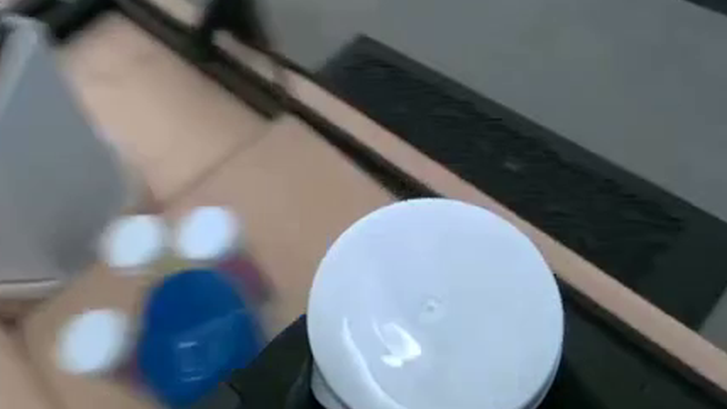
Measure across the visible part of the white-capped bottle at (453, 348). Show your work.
Physical size ≈ 3.7 cm
Endpoints: (311, 348), (562, 348)
Size in pixels = 562 − 311 = 251 px
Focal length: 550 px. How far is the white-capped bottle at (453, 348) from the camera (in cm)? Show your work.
Distance = focal length × physical size ÷ size in pixels = 550 × 3.7 ÷ 251 = 8.1 cm
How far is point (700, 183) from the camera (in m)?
1.25
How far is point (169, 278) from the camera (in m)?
0.19
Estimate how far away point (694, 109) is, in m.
1.36
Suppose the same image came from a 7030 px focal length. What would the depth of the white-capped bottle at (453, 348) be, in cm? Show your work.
Distance = focal length × physical size ÷ size in pixels = 7030 × 3.7 ÷ 251 = 103.6 cm
